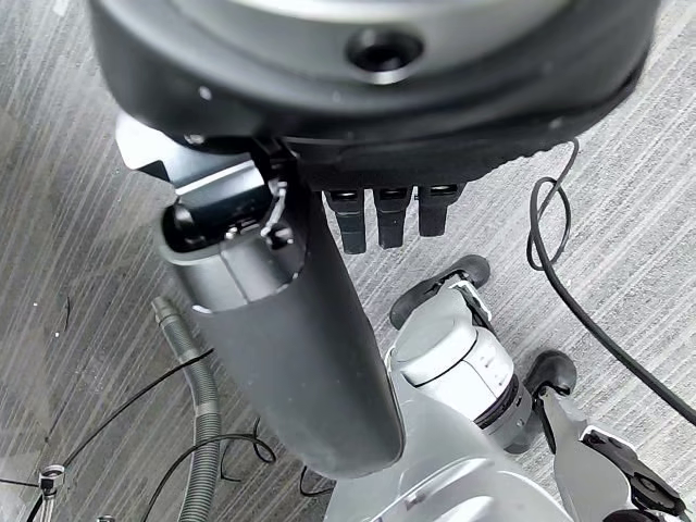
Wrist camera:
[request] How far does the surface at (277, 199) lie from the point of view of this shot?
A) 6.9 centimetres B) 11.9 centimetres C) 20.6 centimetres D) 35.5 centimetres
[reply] A
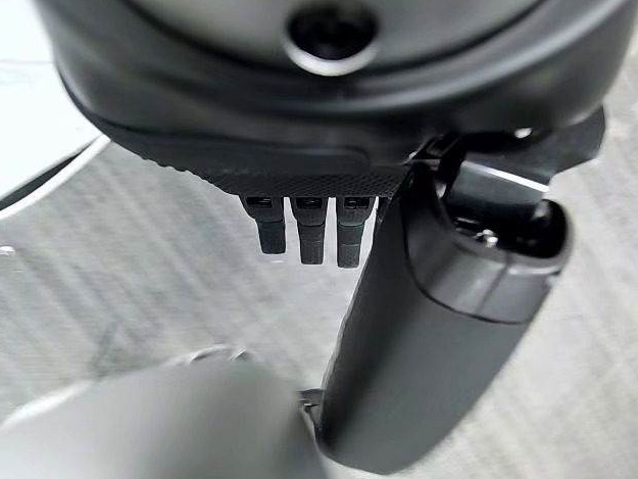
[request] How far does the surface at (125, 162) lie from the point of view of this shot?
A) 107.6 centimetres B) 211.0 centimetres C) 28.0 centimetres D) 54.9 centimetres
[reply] D
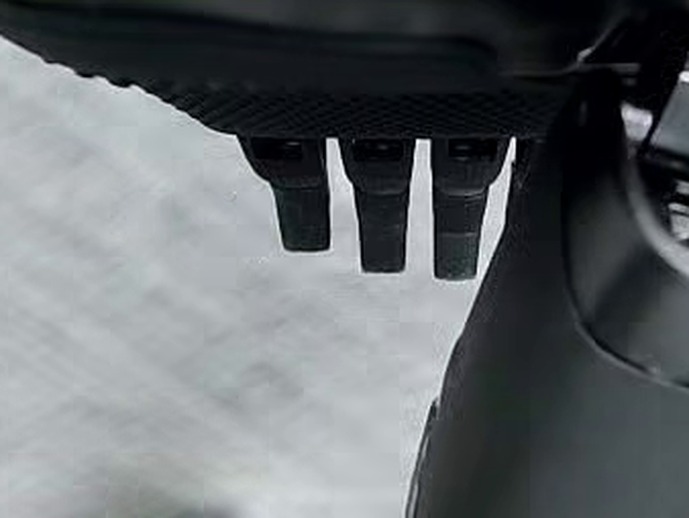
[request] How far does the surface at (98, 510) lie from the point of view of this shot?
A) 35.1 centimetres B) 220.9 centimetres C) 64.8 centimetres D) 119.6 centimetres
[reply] C
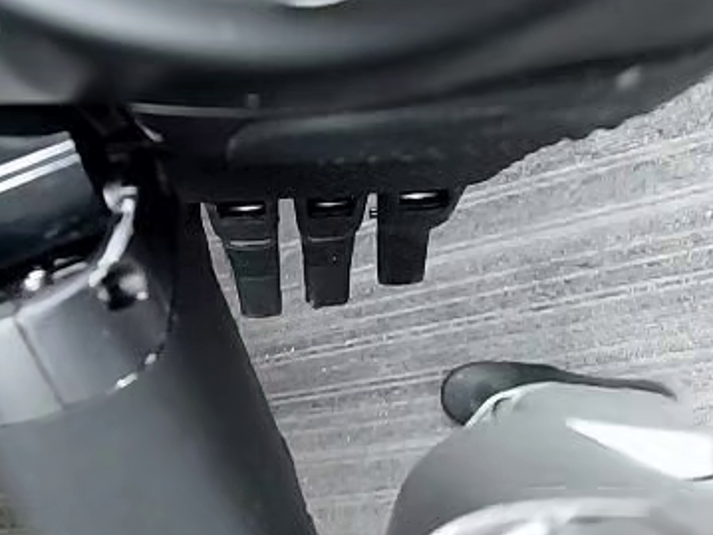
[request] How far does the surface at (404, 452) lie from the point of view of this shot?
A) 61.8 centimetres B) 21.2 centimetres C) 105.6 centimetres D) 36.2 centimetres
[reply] A
